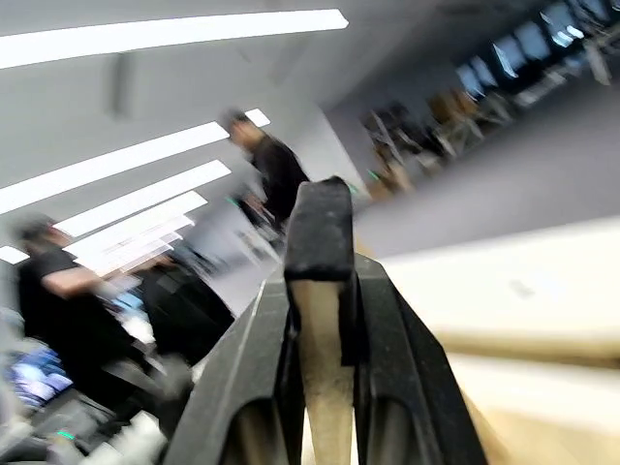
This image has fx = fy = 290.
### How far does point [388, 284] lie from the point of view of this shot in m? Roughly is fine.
approx. 0.08m

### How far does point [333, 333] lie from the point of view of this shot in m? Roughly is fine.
approx. 0.07m

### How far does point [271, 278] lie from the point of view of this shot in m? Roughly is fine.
approx. 0.08m

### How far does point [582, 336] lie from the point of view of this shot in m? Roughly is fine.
approx. 0.27m

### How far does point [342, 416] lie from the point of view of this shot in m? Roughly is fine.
approx. 0.08m

